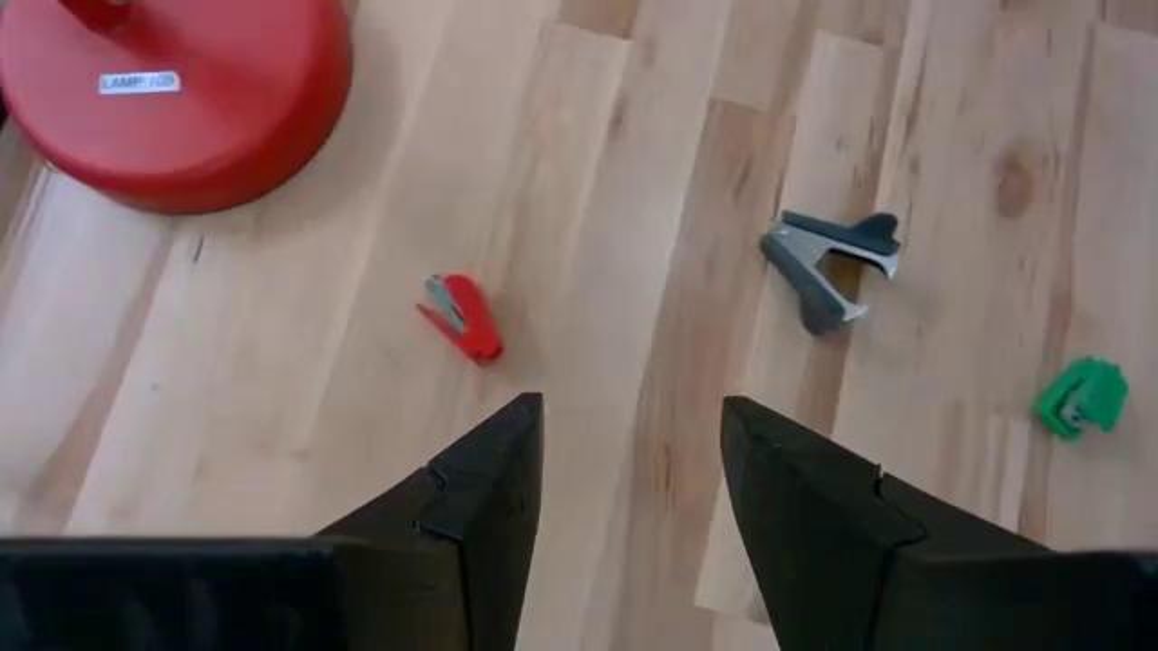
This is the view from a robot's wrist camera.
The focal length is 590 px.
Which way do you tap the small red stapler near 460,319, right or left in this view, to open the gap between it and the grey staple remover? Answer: left
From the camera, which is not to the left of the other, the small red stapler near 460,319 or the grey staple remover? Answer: the grey staple remover
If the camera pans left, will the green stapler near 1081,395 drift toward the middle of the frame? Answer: no
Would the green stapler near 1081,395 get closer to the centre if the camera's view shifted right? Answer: yes
